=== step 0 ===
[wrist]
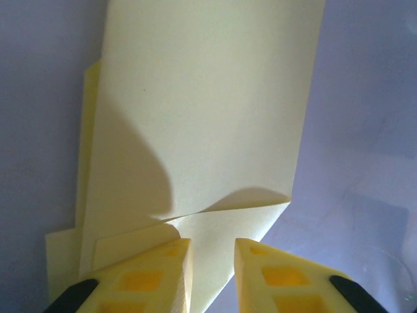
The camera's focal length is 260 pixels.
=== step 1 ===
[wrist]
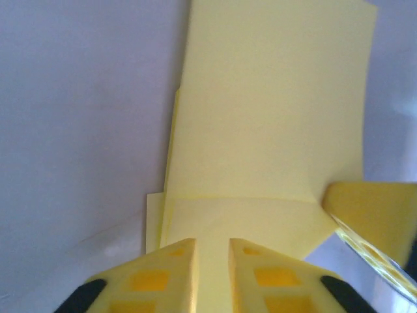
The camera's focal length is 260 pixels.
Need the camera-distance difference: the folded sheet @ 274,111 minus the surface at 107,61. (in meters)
0.053
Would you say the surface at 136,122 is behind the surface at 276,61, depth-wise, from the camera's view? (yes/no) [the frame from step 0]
no
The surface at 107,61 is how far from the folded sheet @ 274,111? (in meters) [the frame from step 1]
0.088
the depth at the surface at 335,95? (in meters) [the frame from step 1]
0.171
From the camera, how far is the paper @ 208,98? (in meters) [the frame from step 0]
0.091
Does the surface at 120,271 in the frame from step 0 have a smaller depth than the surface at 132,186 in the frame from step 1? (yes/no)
yes
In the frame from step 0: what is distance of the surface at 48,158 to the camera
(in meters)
0.067
